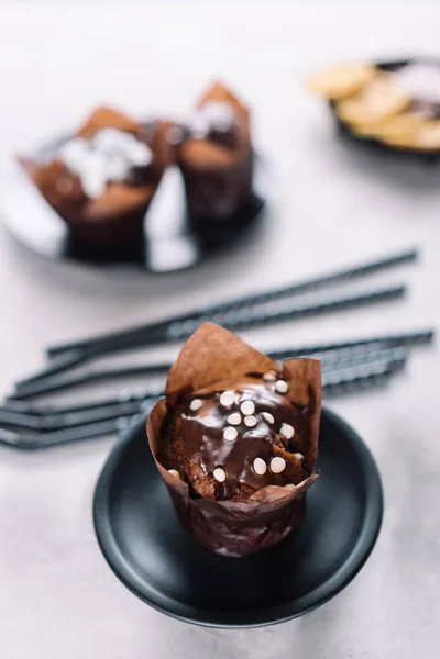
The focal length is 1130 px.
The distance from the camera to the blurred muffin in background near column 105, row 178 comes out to 678 mm.
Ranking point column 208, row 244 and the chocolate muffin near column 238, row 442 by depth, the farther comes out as point column 208, row 244.
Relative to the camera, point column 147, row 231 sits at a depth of 715 mm.
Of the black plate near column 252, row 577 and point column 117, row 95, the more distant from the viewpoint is point column 117, row 95.
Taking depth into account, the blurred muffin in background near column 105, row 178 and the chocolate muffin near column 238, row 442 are 237 mm apart.
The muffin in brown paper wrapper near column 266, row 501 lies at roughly 484 mm from the camera.
